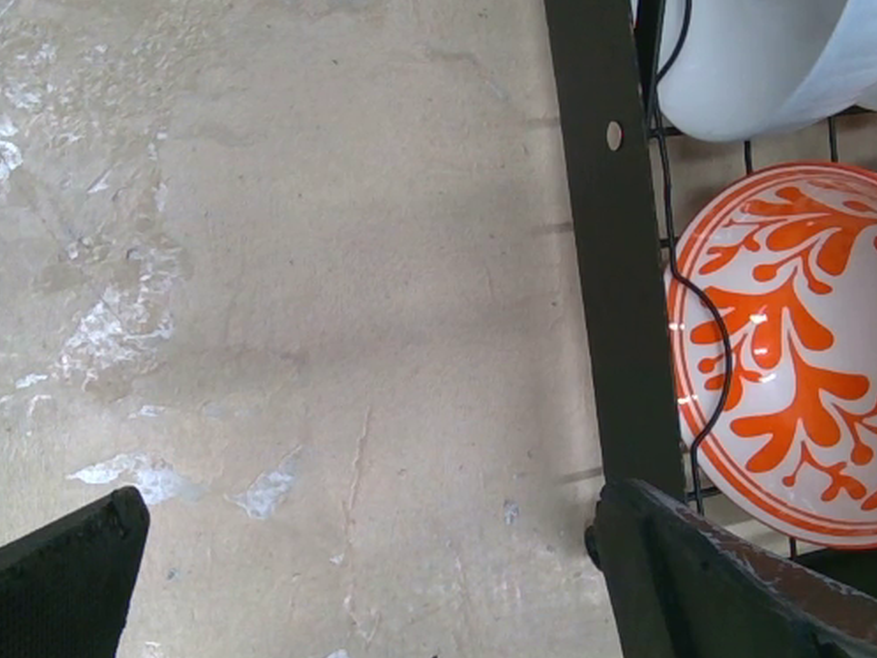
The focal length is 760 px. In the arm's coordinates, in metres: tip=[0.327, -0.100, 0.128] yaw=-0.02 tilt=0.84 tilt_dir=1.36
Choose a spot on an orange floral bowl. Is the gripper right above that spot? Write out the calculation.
Orange floral bowl: pixel (851, 283)
Where the gripper would land: (327, 437)
Gap right in the picture ≈ 0.168 m
Gap up in the picture ≈ 0.053 m
Picture right, in the arm's axes = (cos(yaw), sin(yaw)) = (cos(-0.02), sin(-0.02)) = (1.000, -0.020)
Picture up, in the arm's axes = (-sin(yaw), cos(yaw)) = (0.020, 1.000)
Move = gap right * picture right + gap up * picture up = 0.168 * (1.000, -0.020) + 0.053 * (0.020, 1.000) = (0.169, 0.050) m
Goal = tip + move = (0.327, -0.100) + (0.169, 0.050) = (0.496, -0.050) m
Distance to move = sqrt(0.169^2 + 0.050^2) = 0.176 m
Lined up (within 0.02 m)? 0.176 >= 0.02, so no
